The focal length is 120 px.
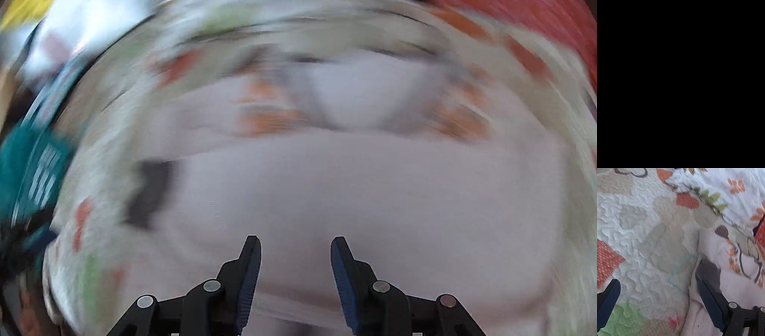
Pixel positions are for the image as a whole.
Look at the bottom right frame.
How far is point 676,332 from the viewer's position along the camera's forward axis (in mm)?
173

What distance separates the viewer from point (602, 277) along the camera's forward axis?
0.147 meters

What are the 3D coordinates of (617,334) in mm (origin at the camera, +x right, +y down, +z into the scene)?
(-84, 122, 123)

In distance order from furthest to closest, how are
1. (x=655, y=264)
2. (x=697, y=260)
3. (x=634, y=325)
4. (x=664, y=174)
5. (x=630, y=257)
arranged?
(x=664, y=174) > (x=697, y=260) > (x=655, y=264) > (x=630, y=257) > (x=634, y=325)

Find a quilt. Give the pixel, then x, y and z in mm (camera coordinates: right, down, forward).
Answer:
(627, 223), at (-105, -57, 212)

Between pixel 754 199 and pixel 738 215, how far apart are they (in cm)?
9.6

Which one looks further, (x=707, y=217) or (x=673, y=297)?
(x=707, y=217)

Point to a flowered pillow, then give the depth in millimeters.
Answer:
[729, 169], 329 millimeters

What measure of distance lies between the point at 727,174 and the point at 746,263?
317 mm

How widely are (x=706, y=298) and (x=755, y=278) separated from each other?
14.60 inches

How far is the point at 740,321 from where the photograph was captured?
60mm

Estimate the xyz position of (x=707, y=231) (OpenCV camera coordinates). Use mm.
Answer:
(78, -58, 336)

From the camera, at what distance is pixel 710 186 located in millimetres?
366

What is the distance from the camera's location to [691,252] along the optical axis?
27.6cm

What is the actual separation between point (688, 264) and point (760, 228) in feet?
1.726

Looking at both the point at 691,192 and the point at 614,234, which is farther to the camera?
the point at 691,192

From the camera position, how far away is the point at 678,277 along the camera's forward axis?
0.228 metres

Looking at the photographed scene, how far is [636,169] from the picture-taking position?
0.295 meters

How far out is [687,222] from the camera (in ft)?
1.023
